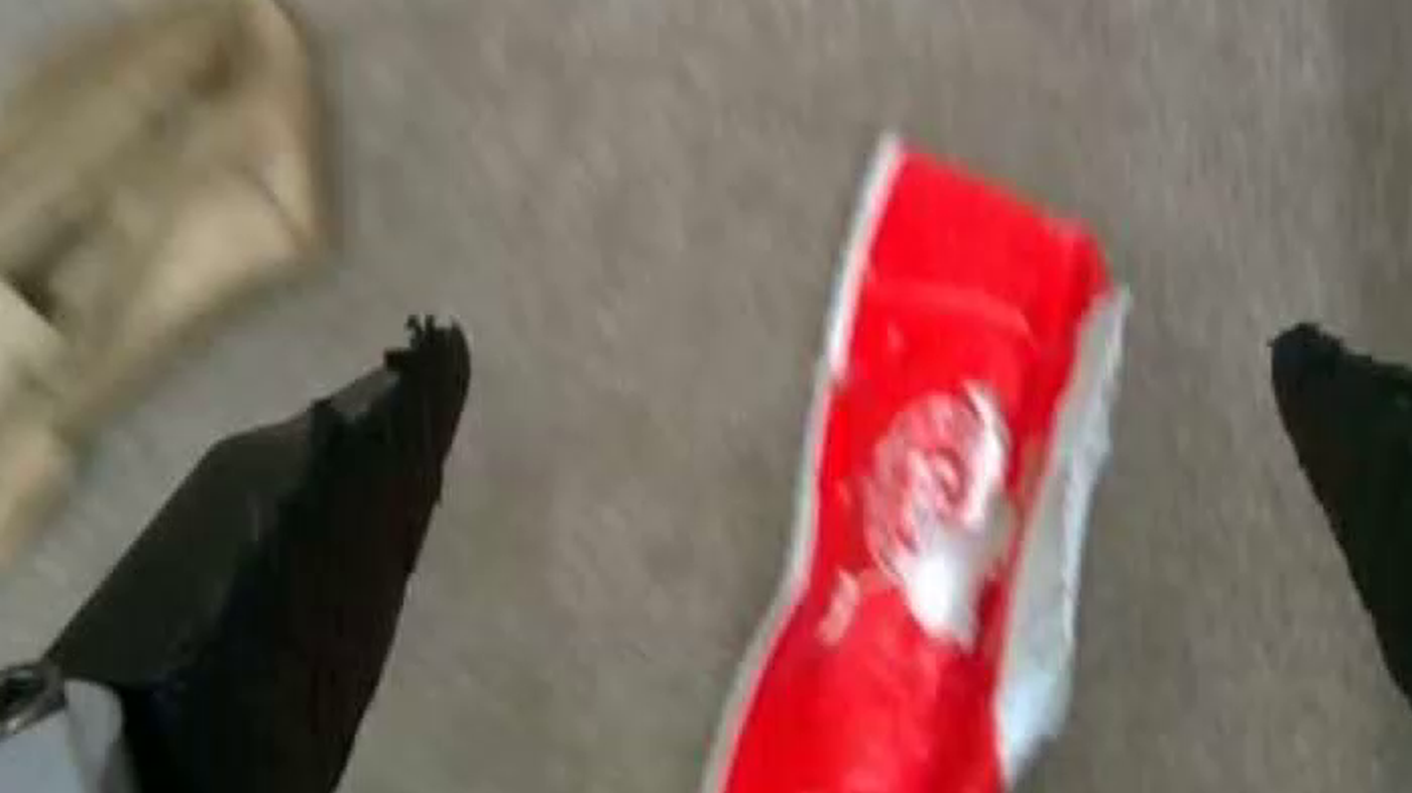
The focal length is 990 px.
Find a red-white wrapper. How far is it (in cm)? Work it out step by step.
Pixel: (908, 668)
Edge pixels: (797, 502), (1076, 576)
Apparent size = √((1076 - 797)² + (576 - 502)²) = 289 px
Real size ≈ 7.2 cm
Distance from the camera = focal length × real size / apparent size = 990 × 7.2 / 289 = 24.7 cm
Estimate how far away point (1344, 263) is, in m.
0.302
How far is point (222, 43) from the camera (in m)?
0.291
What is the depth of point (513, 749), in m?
0.269
